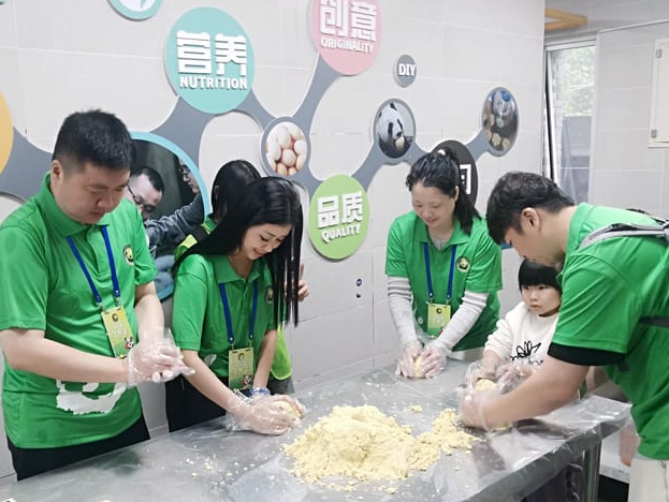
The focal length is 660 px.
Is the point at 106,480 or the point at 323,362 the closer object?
the point at 106,480

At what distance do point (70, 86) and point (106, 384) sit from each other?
110 centimetres

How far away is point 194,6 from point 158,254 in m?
0.97

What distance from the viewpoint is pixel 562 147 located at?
5127 millimetres

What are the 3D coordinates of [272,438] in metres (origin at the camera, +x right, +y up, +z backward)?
(-0.17, -0.51, -1.77)

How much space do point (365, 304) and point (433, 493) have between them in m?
1.93

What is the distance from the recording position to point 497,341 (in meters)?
2.33

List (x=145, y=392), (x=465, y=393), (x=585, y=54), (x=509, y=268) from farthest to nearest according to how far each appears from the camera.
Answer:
(x=585, y=54)
(x=509, y=268)
(x=145, y=392)
(x=465, y=393)

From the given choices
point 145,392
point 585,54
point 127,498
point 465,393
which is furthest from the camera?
point 585,54

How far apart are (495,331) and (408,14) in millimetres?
1822

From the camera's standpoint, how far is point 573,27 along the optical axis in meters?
5.02

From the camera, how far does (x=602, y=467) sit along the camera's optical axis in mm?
2853

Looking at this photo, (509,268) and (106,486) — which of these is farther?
(509,268)

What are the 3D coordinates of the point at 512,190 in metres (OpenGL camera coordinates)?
(0.45, 0.15, -1.69)

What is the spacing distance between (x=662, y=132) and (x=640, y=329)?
359 cm

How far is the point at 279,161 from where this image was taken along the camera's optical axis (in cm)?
291

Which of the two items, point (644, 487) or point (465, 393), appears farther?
point (465, 393)

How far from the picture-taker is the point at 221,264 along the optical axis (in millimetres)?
1949

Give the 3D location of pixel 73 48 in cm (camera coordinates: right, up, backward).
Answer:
(-89, 69, -223)

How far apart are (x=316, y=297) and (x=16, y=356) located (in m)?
1.77

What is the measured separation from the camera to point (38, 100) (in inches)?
85.0

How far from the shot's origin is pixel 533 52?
4.24 metres

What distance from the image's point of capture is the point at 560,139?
508 cm
